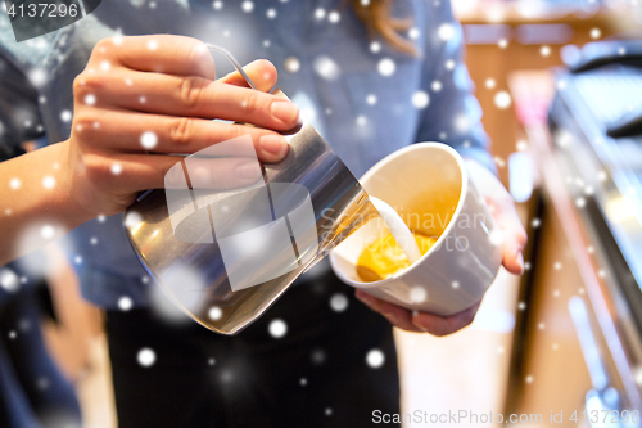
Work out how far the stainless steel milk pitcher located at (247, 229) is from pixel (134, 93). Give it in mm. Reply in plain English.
Approximately 61 millimeters.
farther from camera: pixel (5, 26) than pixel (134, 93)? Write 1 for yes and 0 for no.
1
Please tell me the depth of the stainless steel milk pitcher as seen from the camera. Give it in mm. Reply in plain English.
The camera is 159 millimeters from the stainless steel milk pitcher.
